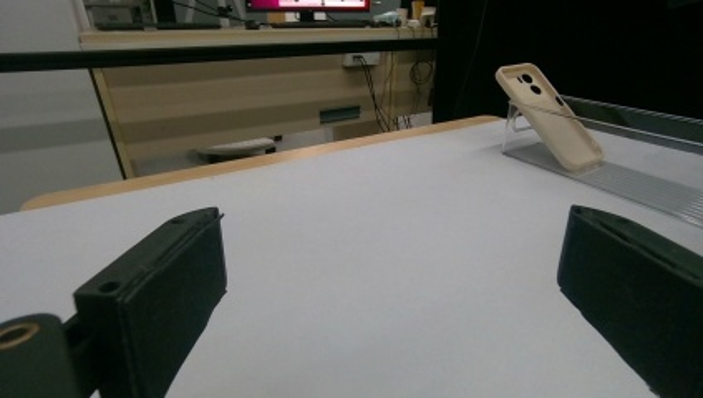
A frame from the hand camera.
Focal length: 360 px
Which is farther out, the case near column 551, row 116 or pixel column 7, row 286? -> The case near column 551, row 116
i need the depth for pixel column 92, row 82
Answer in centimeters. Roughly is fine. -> Around 115 cm
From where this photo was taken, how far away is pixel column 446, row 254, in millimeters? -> Around 291 mm
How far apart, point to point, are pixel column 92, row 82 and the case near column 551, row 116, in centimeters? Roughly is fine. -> Around 132 cm
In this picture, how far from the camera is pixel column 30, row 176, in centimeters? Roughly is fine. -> Around 116 cm
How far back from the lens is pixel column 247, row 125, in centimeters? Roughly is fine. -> Around 149 cm
